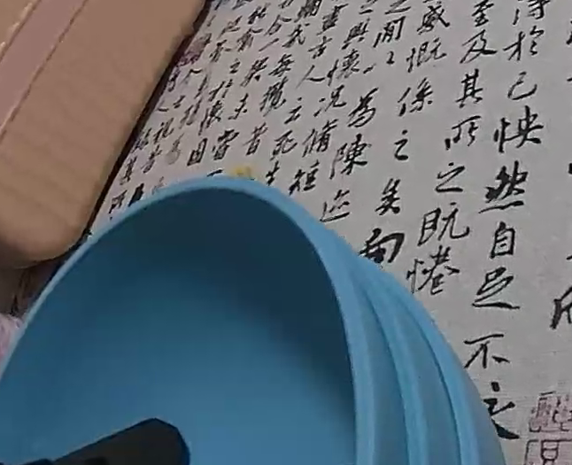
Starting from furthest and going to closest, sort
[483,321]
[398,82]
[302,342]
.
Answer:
[398,82] → [483,321] → [302,342]

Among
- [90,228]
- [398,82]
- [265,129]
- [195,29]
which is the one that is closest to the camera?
[398,82]

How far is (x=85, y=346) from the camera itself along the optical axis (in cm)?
19.0

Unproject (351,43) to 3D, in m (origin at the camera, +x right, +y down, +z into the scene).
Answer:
(0.036, -0.115, 0.391)

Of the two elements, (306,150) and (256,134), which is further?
(256,134)

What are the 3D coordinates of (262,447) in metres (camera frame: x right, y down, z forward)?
(-0.008, 0.061, 0.183)

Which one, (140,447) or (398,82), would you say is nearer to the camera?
(140,447)

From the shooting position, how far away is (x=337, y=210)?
314mm

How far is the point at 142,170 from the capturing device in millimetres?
512

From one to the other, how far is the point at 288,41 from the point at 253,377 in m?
0.32

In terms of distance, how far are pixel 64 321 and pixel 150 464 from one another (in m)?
0.05

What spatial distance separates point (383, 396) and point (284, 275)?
6.6 cm

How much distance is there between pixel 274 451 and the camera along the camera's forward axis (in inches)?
7.11

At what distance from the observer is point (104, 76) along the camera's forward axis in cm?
52.3

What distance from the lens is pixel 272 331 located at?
17.9cm

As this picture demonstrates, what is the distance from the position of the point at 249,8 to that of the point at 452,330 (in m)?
0.40

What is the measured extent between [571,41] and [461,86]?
57 mm

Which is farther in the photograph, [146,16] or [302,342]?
[146,16]

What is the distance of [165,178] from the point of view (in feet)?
1.55

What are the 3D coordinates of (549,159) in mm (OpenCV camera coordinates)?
(100, -30, 240)

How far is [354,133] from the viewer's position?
33.6 cm

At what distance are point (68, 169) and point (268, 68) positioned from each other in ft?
0.58

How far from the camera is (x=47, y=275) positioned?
0.54 metres
